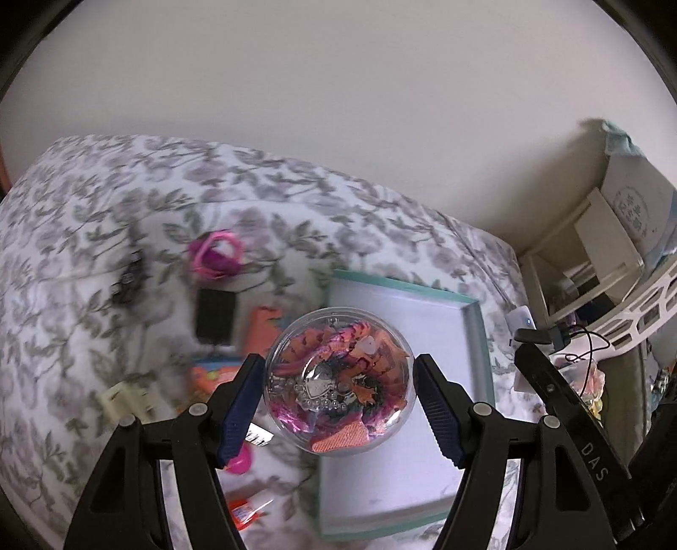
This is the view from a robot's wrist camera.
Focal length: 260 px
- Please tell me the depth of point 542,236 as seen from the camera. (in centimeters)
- 51.8 cm
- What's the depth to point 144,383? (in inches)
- 7.9 in
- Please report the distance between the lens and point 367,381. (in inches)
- 4.3 in
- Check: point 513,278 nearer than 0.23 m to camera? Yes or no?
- no
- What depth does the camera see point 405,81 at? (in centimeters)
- 30.6 cm
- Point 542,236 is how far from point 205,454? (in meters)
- 0.765 m
